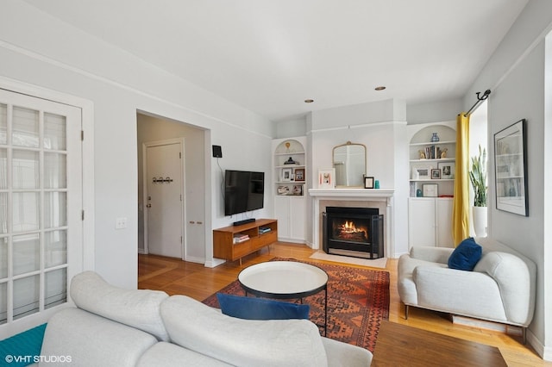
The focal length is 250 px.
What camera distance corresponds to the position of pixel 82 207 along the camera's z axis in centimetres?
242

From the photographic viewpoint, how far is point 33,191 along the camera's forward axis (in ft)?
6.95

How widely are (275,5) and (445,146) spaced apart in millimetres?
4054

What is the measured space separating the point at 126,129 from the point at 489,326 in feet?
13.4

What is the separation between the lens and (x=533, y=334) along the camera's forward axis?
6.66 ft

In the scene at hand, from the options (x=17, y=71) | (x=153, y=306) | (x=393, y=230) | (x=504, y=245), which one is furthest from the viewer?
(x=393, y=230)

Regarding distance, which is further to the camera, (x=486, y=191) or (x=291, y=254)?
(x=291, y=254)

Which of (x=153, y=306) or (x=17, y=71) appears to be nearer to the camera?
(x=153, y=306)

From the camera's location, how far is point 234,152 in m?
4.63

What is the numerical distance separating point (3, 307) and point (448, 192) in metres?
5.89

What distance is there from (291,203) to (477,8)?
4.24 metres

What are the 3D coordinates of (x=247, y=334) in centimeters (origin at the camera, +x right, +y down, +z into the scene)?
(-10, 52, 87)

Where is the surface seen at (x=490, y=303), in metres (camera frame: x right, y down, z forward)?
(1.81, 1.02, 2.14)

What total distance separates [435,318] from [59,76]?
417 centimetres

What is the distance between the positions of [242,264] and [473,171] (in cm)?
391

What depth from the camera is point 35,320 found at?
2123 millimetres

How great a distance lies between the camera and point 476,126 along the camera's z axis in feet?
13.3

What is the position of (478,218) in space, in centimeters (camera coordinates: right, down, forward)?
(287, 50, 359)

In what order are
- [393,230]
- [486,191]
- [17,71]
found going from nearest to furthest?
[17,71]
[486,191]
[393,230]

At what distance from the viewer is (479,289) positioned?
7.09ft

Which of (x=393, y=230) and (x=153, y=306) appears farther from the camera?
(x=393, y=230)

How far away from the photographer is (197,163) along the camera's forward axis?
14.2 feet

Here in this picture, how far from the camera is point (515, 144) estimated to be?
7.55ft
